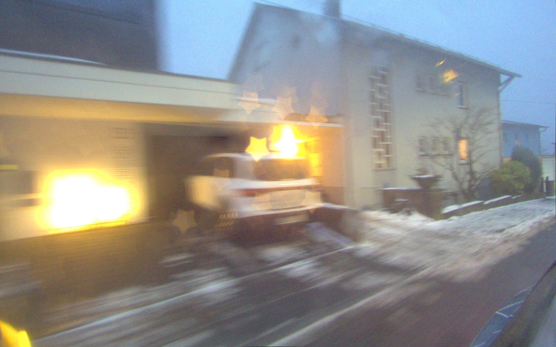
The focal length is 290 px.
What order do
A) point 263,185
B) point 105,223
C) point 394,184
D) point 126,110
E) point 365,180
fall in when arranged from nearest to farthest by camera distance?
point 263,185 → point 126,110 → point 105,223 → point 365,180 → point 394,184

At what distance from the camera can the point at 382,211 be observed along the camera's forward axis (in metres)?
9.23

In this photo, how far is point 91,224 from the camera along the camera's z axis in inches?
244

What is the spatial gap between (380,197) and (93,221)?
363 inches

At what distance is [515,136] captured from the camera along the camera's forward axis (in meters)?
28.4

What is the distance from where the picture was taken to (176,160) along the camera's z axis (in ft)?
30.9

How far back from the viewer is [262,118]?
784cm

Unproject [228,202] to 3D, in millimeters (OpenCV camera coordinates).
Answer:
(-849, 577, 5388)

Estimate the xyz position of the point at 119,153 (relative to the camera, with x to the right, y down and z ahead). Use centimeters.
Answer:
(-356, -37, 661)

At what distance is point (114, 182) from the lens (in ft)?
21.5

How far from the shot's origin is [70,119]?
6139mm

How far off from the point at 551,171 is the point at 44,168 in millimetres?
24946

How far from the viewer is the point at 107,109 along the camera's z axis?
18.3 ft

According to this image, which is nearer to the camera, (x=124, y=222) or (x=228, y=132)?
(x=124, y=222)

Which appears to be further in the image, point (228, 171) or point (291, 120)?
point (291, 120)

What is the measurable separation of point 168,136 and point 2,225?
472 cm

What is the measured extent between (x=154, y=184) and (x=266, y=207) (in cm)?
543

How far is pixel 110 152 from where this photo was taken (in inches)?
256

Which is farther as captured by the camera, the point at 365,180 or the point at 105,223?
the point at 365,180

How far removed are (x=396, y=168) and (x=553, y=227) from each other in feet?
16.2

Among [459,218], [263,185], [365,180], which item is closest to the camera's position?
[263,185]

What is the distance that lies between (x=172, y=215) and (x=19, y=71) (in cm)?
435

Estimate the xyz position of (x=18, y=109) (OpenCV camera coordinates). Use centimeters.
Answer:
(-471, -108, 529)
